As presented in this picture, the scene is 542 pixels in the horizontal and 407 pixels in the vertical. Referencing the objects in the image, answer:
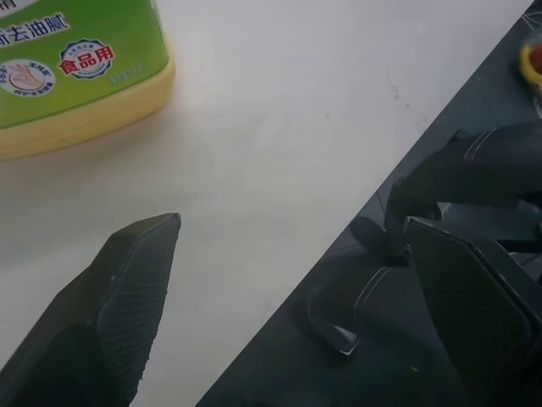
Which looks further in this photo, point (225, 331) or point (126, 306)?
point (225, 331)

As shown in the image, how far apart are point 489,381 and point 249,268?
0.128 meters

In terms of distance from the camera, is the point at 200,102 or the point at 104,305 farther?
the point at 200,102

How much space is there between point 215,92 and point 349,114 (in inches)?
3.38

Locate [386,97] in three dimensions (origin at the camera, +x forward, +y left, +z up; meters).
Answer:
(0.219, -0.078, 0.072)

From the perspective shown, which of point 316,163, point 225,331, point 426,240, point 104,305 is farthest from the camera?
point 316,163

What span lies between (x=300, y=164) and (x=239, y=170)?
3.7 centimetres

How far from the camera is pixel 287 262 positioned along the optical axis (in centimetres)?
18.3

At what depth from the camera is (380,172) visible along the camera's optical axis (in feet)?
0.672

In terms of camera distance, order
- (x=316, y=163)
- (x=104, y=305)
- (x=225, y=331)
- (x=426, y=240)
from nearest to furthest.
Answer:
(x=104, y=305) → (x=426, y=240) → (x=225, y=331) → (x=316, y=163)

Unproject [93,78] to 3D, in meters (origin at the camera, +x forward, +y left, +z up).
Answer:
(0.139, 0.074, 0.053)

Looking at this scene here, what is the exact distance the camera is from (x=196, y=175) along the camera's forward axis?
19.2cm

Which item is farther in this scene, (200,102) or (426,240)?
(200,102)

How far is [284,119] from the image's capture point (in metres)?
0.208

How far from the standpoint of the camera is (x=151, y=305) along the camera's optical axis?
0.077m

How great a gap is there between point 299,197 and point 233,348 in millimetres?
88

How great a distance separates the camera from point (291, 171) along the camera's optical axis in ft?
0.650

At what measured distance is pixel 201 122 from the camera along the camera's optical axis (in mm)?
201

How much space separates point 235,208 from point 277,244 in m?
0.032

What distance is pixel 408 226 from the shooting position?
106mm

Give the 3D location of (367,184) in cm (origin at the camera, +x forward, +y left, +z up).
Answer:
(20.1, -5.9, 1.2)

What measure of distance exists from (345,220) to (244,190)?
6.2cm

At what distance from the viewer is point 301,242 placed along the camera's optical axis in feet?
0.614
